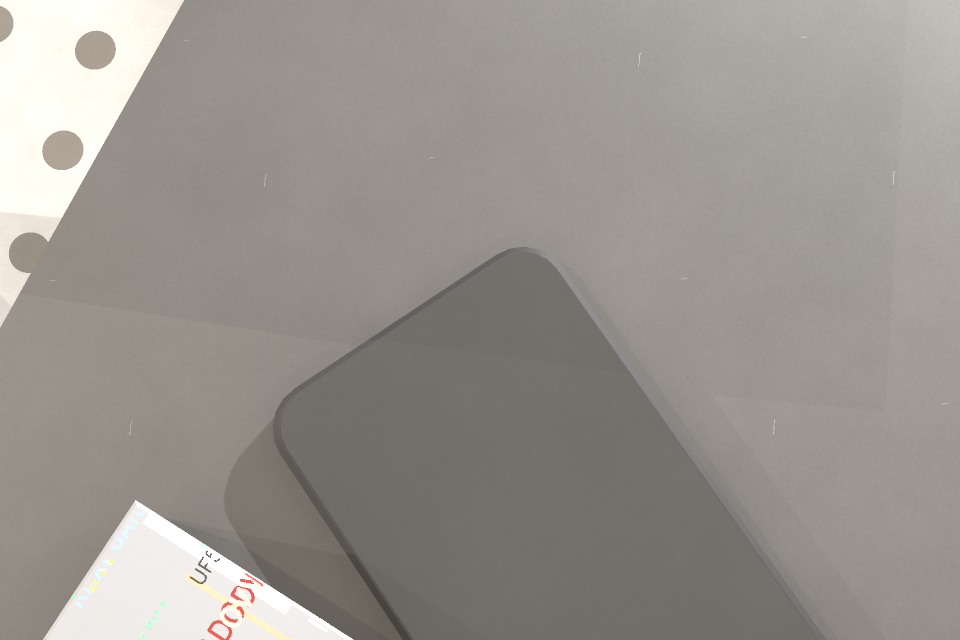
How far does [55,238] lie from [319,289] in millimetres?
63

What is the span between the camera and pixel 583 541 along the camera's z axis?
0.456 meters

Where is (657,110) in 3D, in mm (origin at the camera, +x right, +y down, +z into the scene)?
(42, -49, 485)

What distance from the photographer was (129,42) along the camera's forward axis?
1.047m

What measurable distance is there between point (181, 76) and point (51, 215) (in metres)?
0.557

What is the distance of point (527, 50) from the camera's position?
489 millimetres

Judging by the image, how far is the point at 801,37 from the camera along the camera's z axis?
0.488 metres

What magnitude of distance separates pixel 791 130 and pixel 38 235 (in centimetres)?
61.7

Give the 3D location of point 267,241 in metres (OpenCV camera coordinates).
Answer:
(-0.049, -0.018, 0.481)

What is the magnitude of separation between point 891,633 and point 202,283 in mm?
175

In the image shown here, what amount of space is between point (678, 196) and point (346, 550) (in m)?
0.112

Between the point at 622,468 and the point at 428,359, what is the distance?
0.050 metres

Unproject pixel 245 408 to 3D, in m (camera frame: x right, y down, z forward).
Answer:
(-0.054, 0.020, 0.472)

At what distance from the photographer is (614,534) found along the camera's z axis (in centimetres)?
45.6

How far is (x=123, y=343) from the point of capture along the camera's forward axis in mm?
476

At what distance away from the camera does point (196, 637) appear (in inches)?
17.02

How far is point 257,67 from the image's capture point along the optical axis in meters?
0.490

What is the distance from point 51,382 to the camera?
47.5 centimetres
